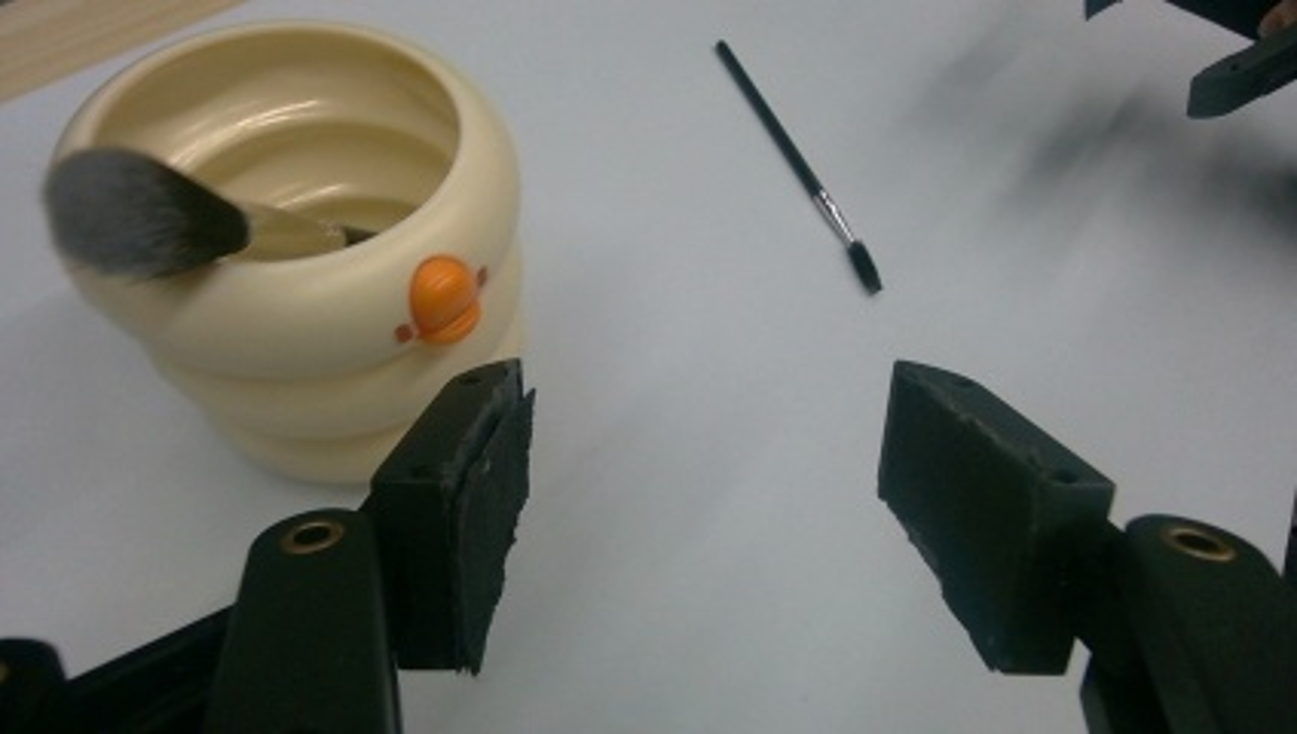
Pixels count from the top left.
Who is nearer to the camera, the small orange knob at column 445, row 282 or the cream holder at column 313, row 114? The small orange knob.
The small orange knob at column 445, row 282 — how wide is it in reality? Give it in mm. 15 mm.
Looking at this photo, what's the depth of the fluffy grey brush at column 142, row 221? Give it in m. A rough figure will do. 0.11 m.
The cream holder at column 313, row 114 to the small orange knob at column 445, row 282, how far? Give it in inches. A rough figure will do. 4 in.
